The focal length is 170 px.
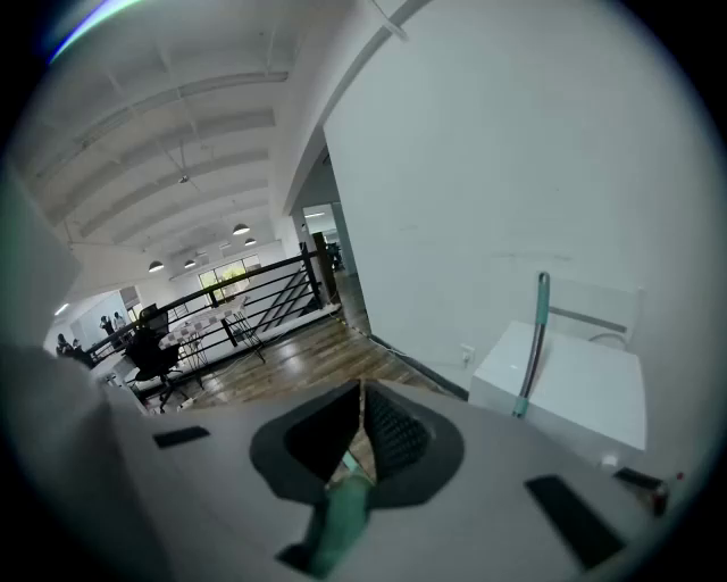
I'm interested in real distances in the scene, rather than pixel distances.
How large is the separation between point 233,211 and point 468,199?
7.315m

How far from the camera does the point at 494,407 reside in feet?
1.042

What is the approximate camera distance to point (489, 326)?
0.655 m

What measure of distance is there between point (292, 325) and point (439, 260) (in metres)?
2.307

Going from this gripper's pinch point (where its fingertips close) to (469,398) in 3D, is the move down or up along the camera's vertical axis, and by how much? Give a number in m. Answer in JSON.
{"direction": "down", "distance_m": 0.236}

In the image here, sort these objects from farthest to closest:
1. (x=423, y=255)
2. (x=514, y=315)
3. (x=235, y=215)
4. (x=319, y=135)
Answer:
(x=235, y=215)
(x=319, y=135)
(x=423, y=255)
(x=514, y=315)

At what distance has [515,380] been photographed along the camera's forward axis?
0.293 meters

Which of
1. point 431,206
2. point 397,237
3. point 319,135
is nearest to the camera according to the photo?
point 431,206

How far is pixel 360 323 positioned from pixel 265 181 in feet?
17.926

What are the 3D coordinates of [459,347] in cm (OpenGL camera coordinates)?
(50.9, -29.2, -83.9)

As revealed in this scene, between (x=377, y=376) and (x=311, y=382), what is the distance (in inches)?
23.04

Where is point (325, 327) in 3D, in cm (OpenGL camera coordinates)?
(-56.0, -48.6, -234.3)

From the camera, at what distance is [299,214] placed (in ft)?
14.644

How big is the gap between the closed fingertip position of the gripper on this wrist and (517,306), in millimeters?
713

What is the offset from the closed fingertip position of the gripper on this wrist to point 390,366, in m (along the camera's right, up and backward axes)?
(0.218, -0.570, -1.277)

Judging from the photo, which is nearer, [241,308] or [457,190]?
[457,190]

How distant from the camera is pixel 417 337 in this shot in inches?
44.77

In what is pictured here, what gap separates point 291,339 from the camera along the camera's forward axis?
221.2 cm

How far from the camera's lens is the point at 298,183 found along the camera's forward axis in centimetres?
237.5

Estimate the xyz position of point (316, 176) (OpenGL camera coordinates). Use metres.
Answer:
(-1.278, 3.041, -3.882)

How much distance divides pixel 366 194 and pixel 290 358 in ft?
5.893

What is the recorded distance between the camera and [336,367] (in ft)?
4.965

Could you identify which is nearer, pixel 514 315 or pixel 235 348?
pixel 514 315

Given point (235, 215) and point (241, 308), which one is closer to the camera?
point (241, 308)

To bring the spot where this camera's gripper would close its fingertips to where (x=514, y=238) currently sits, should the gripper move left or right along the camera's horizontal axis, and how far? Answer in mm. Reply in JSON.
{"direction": "right", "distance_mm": 516}

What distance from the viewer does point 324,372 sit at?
1484 mm

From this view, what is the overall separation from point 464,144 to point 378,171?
0.528 metres
